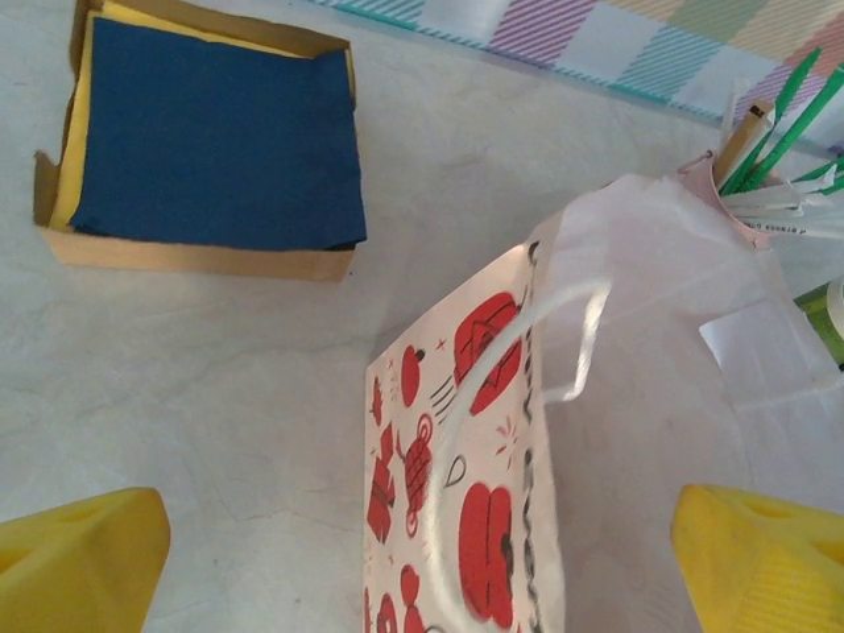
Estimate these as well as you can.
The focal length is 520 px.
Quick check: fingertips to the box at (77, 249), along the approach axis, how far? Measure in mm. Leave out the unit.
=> 266
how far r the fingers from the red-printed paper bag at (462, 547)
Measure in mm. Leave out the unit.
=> 157
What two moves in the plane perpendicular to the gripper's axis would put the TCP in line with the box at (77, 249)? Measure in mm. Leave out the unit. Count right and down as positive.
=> (-229, 39)
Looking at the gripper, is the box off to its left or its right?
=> left
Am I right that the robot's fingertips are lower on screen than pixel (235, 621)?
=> no
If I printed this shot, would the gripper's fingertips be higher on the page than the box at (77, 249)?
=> no
